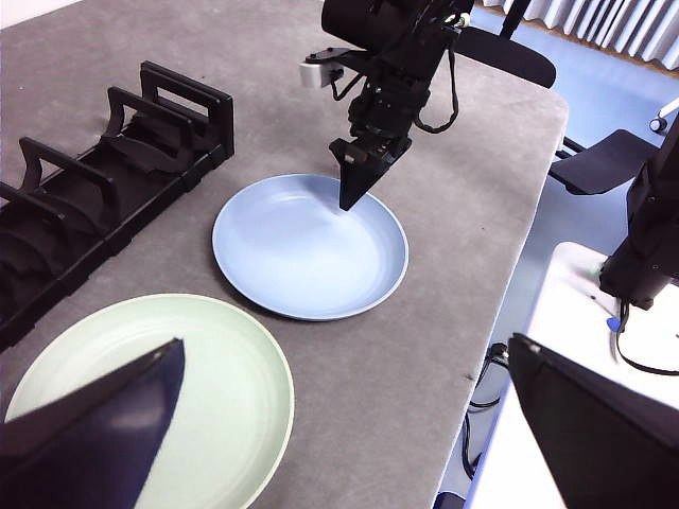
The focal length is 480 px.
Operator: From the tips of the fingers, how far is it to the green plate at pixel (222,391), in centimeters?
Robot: approximately 29.3 centimeters
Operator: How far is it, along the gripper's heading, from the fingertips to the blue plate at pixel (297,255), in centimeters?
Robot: approximately 36.0 centimeters
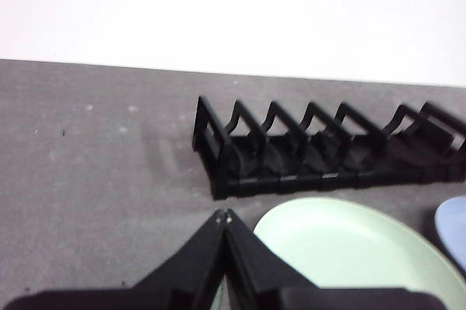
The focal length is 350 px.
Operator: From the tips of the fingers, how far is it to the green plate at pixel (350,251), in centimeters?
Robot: approximately 27.7 centimeters
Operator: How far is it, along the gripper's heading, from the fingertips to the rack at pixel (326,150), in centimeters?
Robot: approximately 34.8 centimeters
